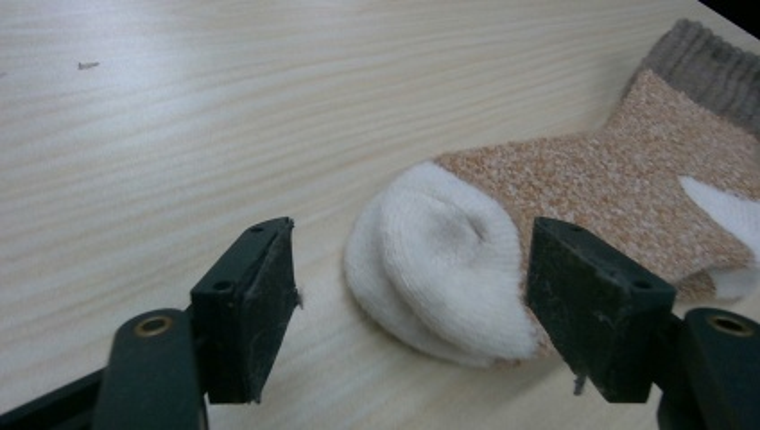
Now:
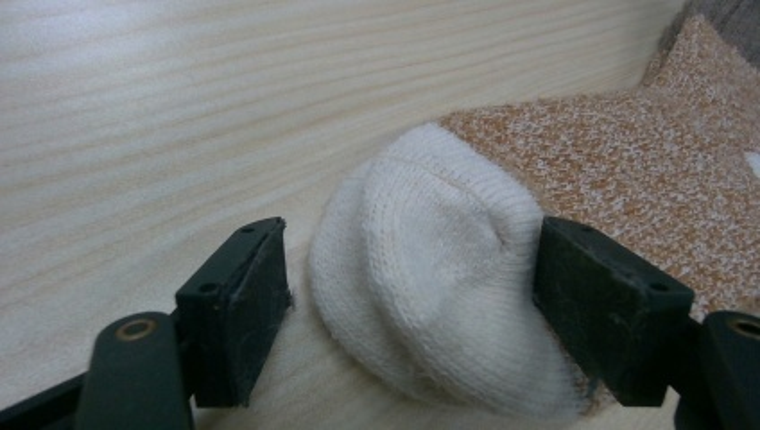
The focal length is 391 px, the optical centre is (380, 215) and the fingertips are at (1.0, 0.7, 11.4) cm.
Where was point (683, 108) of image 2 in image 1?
[629, 144]
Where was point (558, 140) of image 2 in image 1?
[523, 171]
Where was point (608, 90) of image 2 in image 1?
[567, 133]
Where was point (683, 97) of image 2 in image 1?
[631, 136]
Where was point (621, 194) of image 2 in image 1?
[572, 209]
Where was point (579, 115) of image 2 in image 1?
[539, 153]
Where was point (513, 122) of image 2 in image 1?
[489, 159]
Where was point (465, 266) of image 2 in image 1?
[455, 255]
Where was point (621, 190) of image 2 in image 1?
[572, 207]
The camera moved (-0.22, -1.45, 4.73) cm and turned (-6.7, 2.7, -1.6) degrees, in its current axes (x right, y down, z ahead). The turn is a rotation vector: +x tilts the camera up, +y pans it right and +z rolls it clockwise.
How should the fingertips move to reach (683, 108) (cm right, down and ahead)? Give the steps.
In image 1: (629, 144)
Lens distortion: small
Corrected for the turn = (629, 144) rotated by (6.7, -2.7, 1.6) degrees = (613, 105)
Shift in x = 613 - 683 = -70 px
Pixels from centre = 613 - 380 = 233 px
Depth = (focal length * move right - pixels from centre * move ahead) / shift = (391 * (-0.22) - 233 * 4.73) / (-70) = (-86.02 - 1102.09) / (-70) = -1188.11 / (-70) = 17.0 cm
Right of the camera: about 13.4 cm
Down from the camera: about -4.7 cm
Offset = (right, down, depth) - fingertips = (13.4, -4.7, 17.0) - (1.0, 0.7, 11.4) = (12.4, -5.4, 5.6) cm
Between the fingers? no
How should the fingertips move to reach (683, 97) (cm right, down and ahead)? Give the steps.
In image 1: (631, 136)
Lens distortion: small
Corrected for the turn = (631, 136) rotated by (6.7, -2.7, 1.6) degrees = (615, 97)
Shift in x = 615 - 683 = -68 px
Pixels from centre = 615 - 380 = 235 px
Depth = (focal length * move right - pixels from centre * move ahead) / shift = (391 * (-0.22) - 235 * 4.73) / (-68) = (-86.02 - 1111.55) / (-68) = -1197.57 / (-68) = 17.6 cm
Right of the camera: about 13.9 cm
Down from the camera: about -5.4 cm
Offset = (right, down, depth) - fingertips = (13.9, -5.4, 17.6) - (1.0, 0.7, 11.4) = (12.9, -6.1, 6.2) cm
Between the fingers? no
